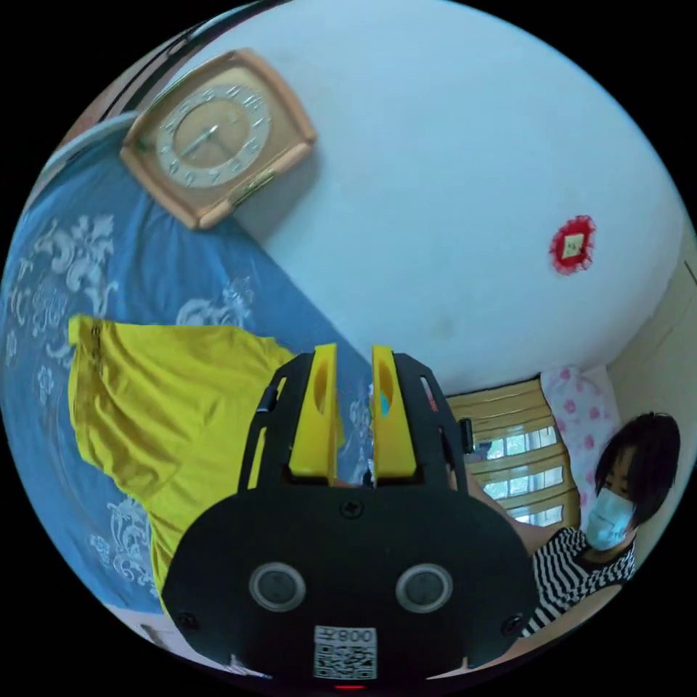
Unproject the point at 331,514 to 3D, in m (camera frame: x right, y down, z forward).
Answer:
(-0.005, 0.044, 0.045)

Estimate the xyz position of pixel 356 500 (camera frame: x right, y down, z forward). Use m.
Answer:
(0.001, 0.041, 0.048)

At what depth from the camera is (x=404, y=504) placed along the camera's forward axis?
47mm

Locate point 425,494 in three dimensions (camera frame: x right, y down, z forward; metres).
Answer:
(0.022, 0.041, 0.049)

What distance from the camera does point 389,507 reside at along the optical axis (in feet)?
0.152

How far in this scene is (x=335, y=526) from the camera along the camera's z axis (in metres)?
0.042

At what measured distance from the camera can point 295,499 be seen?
4.8 centimetres

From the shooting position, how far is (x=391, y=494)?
1.95 inches

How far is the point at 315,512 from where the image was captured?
4.5cm

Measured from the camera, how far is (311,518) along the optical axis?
44mm

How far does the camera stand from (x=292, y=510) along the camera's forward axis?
0.045 metres

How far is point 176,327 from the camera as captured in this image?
306 mm
